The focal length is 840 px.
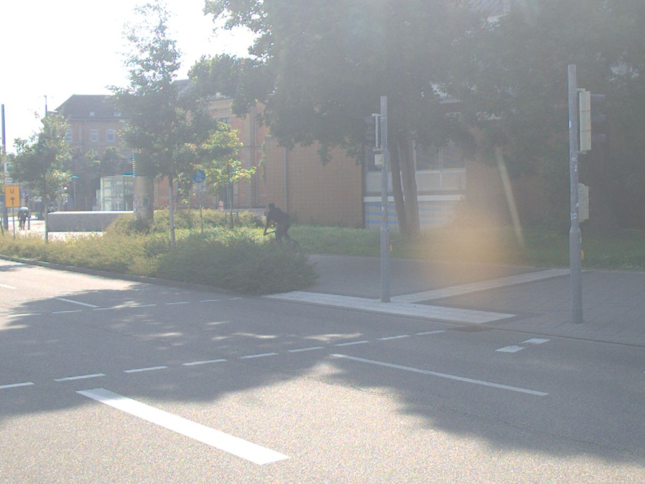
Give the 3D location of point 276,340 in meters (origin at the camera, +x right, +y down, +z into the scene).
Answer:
(-0.59, 1.21, 10.94)

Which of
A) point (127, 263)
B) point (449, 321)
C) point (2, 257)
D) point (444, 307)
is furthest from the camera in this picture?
point (2, 257)

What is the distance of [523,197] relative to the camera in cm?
3618

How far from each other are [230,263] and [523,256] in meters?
7.16

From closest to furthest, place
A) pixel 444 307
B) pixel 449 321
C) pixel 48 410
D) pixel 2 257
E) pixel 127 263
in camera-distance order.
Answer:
1. pixel 48 410
2. pixel 449 321
3. pixel 444 307
4. pixel 127 263
5. pixel 2 257

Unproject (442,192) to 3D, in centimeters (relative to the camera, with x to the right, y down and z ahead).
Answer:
(561, -220, 3894)

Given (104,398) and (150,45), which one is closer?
(104,398)

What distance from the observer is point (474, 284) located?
16714 mm

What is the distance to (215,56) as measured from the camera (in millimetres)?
29173

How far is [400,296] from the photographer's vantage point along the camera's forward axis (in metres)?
15.4

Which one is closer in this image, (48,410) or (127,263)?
(48,410)

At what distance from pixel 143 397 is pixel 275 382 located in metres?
1.22

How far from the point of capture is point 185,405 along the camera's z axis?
718cm

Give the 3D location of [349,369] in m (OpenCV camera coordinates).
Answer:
(0.28, 1.27, 8.76)

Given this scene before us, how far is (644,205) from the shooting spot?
3160 cm

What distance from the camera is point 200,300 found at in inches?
638

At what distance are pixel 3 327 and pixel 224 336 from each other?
363 centimetres

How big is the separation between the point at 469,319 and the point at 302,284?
592 centimetres

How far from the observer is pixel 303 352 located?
9845mm

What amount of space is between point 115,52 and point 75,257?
7.24 m

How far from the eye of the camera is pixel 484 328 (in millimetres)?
11683

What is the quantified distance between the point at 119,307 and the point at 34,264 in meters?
15.8
